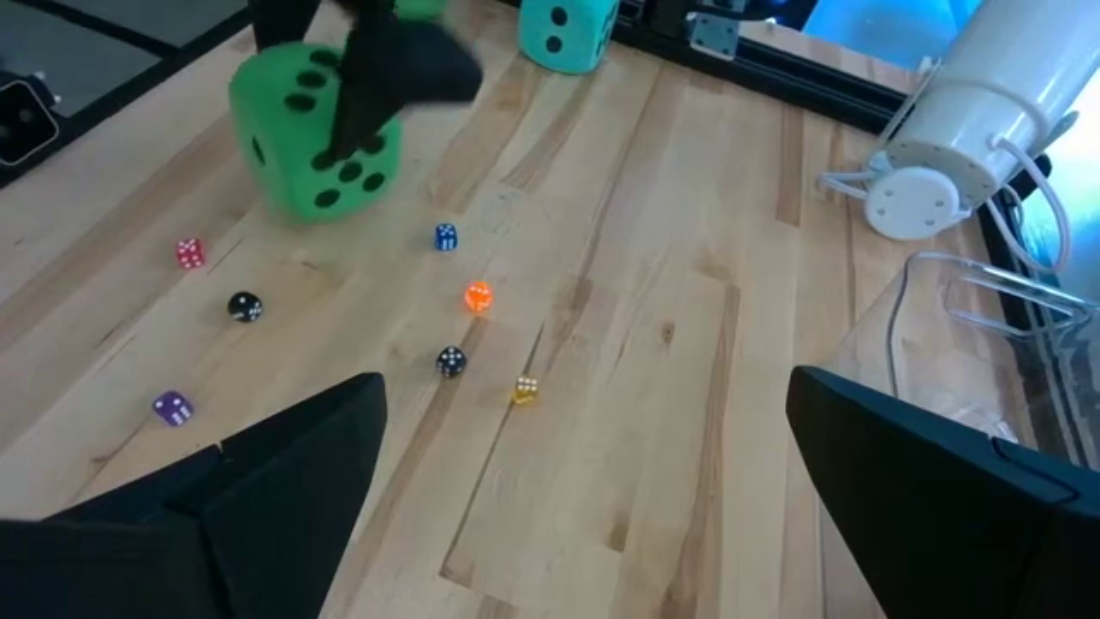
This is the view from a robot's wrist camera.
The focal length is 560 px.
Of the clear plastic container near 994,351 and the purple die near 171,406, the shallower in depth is the purple die.
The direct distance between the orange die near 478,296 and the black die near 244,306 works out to 14.1 cm.
